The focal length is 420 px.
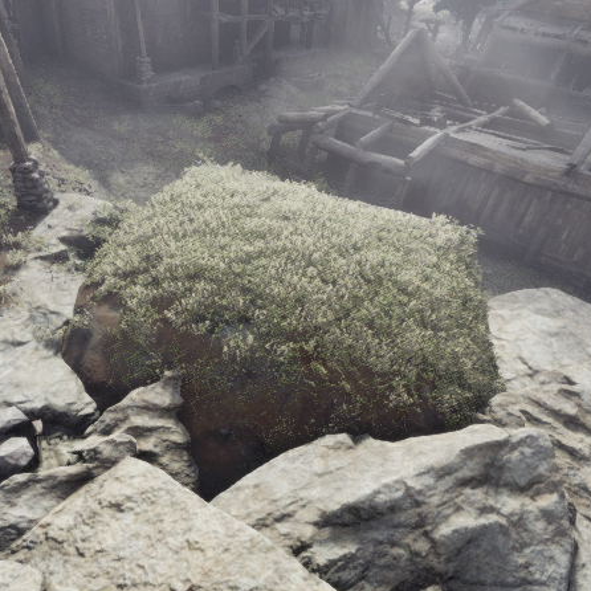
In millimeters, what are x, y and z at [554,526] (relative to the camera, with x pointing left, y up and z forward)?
(-3924, -3535, 6791)

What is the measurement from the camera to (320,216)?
10272 millimetres

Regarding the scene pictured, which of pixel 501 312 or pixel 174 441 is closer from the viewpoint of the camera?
pixel 174 441

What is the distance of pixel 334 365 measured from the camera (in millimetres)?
7635

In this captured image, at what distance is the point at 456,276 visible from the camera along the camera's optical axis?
33.0 feet

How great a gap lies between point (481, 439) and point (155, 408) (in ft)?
17.3

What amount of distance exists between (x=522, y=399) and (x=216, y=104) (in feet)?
71.3

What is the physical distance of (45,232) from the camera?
33.3 ft

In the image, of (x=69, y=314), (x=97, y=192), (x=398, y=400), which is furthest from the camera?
(x=97, y=192)

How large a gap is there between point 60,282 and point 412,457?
7.80 meters

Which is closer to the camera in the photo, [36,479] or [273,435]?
[36,479]

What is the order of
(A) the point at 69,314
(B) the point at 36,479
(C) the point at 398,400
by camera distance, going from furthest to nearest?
(A) the point at 69,314 > (C) the point at 398,400 > (B) the point at 36,479

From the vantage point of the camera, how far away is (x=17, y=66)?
18136 mm

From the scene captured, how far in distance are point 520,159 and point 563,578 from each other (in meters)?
13.8

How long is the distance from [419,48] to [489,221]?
34.9 ft

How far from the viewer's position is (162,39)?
77.1ft

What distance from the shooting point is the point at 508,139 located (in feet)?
60.0

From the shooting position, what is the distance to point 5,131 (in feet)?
31.3

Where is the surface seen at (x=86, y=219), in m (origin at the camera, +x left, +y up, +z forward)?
(5.49, 1.99, 10.71)

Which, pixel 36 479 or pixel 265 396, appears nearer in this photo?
pixel 36 479

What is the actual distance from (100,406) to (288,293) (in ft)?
13.2

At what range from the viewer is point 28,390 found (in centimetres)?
674

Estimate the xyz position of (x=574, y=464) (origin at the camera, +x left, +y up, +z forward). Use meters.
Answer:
(-4.95, -3.03, 7.99)
